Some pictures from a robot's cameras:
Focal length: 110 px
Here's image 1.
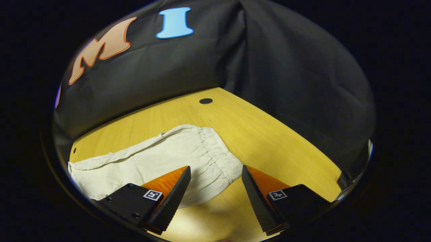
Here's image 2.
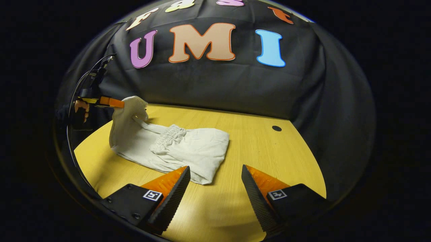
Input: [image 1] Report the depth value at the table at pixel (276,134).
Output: 25.2 cm.
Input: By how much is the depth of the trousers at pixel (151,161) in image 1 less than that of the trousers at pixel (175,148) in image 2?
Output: 13.3 cm.
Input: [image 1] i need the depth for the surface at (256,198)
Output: 7.1 cm.
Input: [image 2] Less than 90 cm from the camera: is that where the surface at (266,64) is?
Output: Yep.
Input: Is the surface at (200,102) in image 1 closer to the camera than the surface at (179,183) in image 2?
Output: Nope.
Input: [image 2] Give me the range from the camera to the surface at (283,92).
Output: 50.3 cm.
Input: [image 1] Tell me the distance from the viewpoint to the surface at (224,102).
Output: 40.6 cm.
